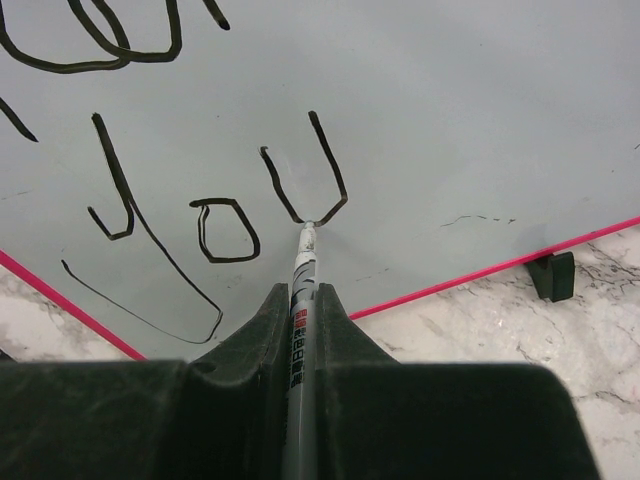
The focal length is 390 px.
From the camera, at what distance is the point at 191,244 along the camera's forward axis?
0.186 metres

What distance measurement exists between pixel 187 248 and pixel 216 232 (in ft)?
0.056

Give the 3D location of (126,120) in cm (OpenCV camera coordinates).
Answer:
(-7.2, -4.5, 14.3)

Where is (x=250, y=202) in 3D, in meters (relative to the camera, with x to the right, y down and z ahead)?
(-0.032, -0.018, 0.176)

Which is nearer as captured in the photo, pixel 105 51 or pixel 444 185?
pixel 105 51

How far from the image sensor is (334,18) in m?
0.133

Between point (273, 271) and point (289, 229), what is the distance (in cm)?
2.9

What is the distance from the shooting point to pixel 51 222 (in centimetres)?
16.5

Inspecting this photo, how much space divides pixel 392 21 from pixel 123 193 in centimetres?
12.4

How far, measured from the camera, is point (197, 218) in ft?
0.581

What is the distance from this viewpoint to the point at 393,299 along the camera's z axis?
9.48 inches

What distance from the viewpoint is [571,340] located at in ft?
0.787

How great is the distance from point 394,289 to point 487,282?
0.069 meters

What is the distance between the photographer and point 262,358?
81 mm

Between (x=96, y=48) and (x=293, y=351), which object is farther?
(x=96, y=48)

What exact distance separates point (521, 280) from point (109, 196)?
0.239 meters

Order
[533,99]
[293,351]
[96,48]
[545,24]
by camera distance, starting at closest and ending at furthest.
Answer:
[293,351] → [96,48] → [545,24] → [533,99]

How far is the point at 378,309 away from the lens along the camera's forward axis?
0.244m

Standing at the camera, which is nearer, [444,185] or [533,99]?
[533,99]

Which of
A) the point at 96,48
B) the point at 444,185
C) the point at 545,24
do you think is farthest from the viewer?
the point at 444,185

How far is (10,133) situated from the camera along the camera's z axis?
0.453 ft

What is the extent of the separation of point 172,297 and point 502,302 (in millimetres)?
201

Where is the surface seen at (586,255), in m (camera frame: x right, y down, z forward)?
(0.170, 0.009, 0.250)
